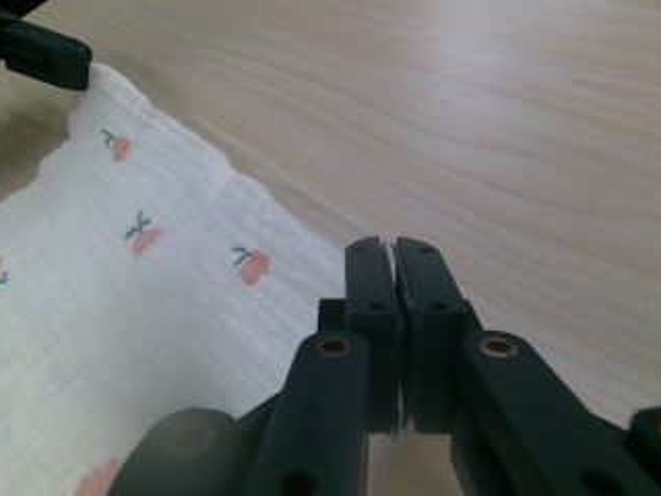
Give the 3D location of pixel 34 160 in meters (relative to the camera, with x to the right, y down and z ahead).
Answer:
(-0.192, -0.057, 0.297)

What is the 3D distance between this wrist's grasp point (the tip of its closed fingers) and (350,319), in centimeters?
3.7

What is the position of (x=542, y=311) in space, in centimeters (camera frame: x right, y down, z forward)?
(7.0, 2.1, 14.4)

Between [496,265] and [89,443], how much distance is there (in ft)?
0.53

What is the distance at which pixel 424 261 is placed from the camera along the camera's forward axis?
9.5 cm

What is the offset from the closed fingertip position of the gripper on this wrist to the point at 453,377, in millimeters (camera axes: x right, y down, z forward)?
(8, 16, -36)

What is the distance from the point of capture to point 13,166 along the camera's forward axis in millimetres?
302

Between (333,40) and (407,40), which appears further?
(333,40)

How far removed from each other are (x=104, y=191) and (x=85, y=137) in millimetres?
62

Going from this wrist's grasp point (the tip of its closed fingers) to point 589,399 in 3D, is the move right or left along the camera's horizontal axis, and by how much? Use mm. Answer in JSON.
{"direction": "right", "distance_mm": 62}

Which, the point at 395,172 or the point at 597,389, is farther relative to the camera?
the point at 395,172

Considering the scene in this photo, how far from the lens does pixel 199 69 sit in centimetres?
29.9

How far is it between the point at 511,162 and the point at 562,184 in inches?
0.90

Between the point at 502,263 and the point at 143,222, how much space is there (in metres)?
0.17

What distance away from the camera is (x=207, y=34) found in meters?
0.32

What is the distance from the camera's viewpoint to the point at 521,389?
0.06 m

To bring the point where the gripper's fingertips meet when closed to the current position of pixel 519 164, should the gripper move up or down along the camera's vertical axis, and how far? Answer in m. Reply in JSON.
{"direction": "up", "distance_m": 0.041}

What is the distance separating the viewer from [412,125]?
0.690 feet

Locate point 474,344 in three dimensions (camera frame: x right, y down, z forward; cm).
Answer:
(2.2, 1.5, 6.9)

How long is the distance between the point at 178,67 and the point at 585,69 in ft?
0.82

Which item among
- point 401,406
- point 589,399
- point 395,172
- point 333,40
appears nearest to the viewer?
point 401,406

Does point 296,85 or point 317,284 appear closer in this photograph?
point 317,284

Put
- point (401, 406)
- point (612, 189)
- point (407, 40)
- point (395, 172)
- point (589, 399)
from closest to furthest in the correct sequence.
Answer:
point (401, 406)
point (589, 399)
point (612, 189)
point (395, 172)
point (407, 40)

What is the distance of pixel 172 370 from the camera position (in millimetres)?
175

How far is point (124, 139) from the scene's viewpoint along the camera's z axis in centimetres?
27.3

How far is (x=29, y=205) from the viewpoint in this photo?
268mm
